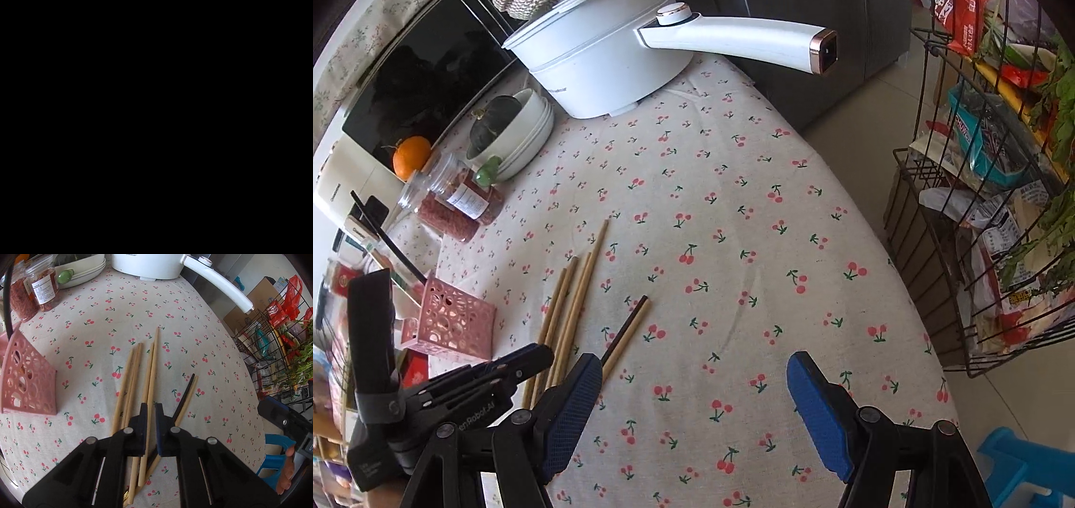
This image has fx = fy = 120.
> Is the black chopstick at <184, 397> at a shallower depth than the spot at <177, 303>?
Yes
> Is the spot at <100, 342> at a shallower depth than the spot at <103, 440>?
No
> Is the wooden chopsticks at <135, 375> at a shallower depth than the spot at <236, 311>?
Yes
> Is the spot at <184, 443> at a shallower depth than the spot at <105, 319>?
Yes
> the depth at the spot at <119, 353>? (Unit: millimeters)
166
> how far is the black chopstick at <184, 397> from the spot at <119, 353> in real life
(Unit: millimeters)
112
